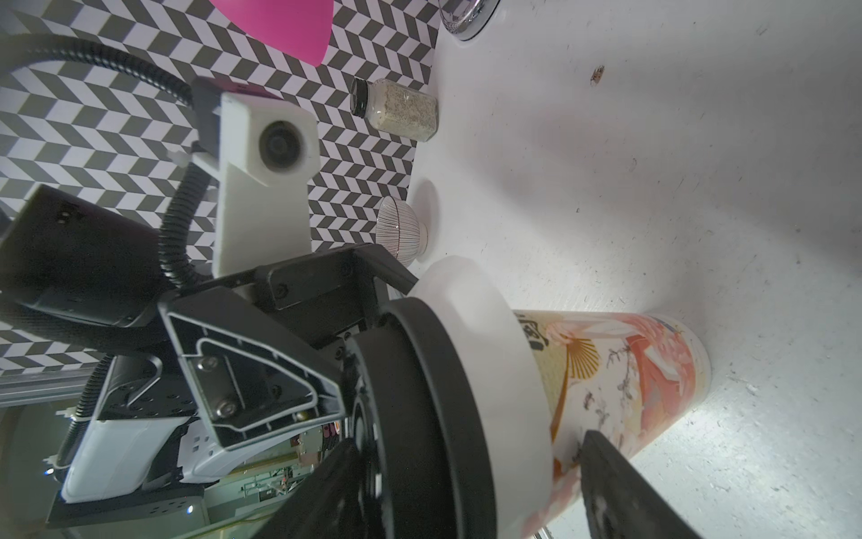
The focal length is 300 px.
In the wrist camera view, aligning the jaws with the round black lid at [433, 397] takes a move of 0.004 m left and 0.033 m up.
